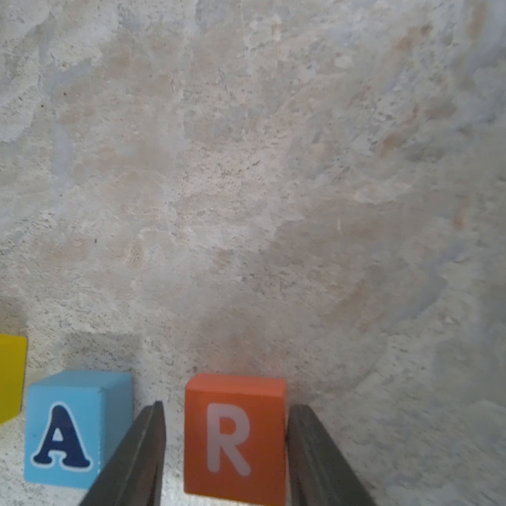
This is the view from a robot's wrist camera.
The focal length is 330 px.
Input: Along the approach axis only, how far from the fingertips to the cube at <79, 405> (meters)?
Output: 0.01 m
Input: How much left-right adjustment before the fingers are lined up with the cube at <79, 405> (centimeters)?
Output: Left 5 cm
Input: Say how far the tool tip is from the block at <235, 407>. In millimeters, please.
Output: 10 mm
